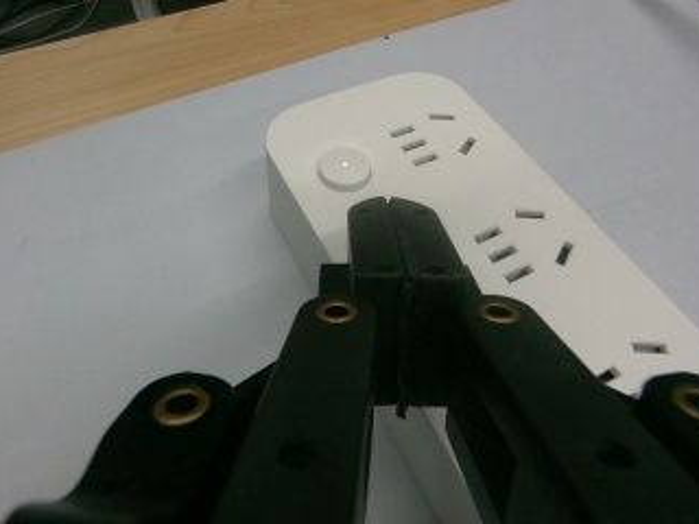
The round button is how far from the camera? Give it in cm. 13.2 centimeters
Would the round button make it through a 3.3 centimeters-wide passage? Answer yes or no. yes
